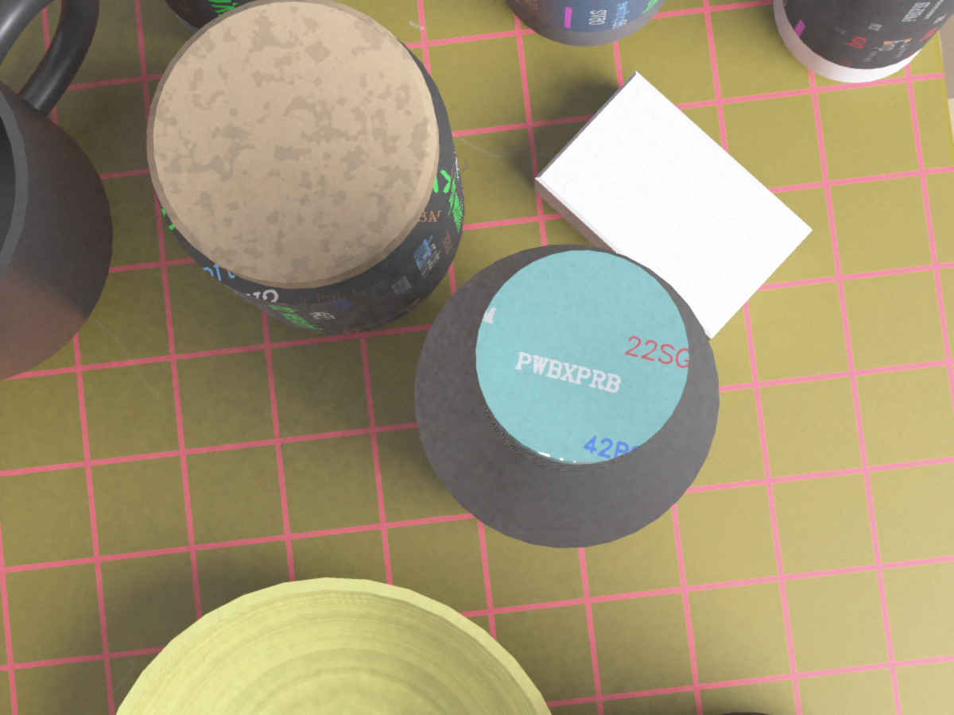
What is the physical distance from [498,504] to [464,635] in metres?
0.127

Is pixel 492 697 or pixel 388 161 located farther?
pixel 492 697

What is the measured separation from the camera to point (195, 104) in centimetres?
37.2

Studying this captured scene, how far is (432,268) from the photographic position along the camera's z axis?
0.431 meters

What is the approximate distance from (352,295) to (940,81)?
0.190 metres

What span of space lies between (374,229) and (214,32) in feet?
0.189

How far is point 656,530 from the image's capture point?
461 millimetres

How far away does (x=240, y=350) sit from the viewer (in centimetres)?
46.9

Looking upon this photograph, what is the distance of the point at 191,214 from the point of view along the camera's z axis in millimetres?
370

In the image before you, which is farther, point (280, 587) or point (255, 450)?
point (255, 450)

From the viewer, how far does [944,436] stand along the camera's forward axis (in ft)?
1.512

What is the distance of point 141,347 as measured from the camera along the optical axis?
0.469 m

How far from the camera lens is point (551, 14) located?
0.448 meters

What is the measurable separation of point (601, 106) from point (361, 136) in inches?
4.71

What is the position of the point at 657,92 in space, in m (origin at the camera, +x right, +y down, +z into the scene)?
(0.049, -0.072, 0.449)

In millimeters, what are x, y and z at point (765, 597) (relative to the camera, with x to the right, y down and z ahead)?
(80, 66, 459)

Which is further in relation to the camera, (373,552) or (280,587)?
(373,552)
